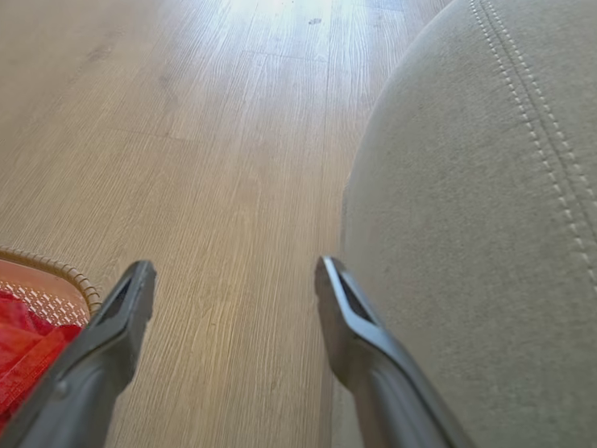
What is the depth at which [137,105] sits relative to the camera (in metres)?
0.675

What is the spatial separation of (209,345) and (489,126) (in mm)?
360

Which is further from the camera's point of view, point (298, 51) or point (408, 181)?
point (298, 51)

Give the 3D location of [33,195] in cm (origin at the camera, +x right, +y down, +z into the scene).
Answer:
(-38.1, -4.0, 52.4)

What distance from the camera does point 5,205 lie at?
50.5 centimetres

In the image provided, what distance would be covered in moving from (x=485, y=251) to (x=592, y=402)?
62mm

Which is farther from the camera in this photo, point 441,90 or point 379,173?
point 379,173

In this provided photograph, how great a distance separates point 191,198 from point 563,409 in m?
0.510

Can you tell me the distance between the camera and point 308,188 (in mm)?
619

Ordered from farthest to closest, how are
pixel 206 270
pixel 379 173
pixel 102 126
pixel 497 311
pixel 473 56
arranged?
pixel 102 126 → pixel 206 270 → pixel 379 173 → pixel 473 56 → pixel 497 311

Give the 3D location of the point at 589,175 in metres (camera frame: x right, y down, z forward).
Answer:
(0.100, -0.017, 0.154)

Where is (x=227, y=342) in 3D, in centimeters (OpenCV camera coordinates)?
(-8.0, 13.3, 45.2)

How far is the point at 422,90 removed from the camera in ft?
0.869

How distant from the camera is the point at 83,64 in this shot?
2.384 ft

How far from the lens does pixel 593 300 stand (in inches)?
5.11

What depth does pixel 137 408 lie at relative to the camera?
1.293ft

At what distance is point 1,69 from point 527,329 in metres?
0.907

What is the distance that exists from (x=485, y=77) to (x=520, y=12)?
0.055m

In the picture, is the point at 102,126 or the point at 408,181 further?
the point at 102,126

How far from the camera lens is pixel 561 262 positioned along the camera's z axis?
5.58 inches

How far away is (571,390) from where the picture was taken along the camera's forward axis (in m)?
0.123

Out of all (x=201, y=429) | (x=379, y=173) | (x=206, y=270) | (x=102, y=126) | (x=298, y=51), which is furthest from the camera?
(x=298, y=51)

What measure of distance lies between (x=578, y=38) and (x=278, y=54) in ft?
2.335
